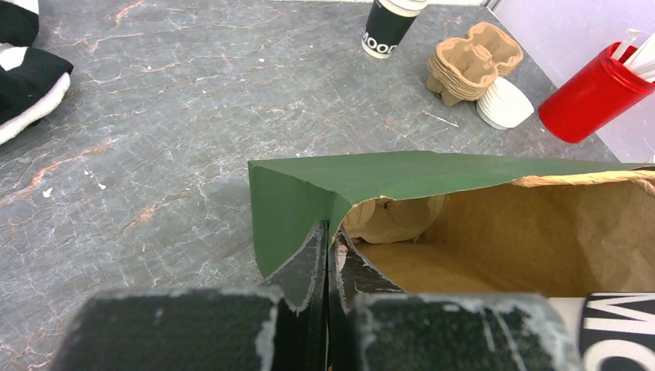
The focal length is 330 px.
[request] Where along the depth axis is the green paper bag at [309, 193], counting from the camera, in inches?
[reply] 5.9
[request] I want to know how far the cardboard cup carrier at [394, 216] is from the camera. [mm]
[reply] 393
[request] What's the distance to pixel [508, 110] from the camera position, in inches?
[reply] 22.2
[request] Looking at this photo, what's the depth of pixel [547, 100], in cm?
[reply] 65.9
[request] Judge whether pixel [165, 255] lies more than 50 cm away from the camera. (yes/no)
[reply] No.
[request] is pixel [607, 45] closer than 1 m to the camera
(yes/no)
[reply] Yes.
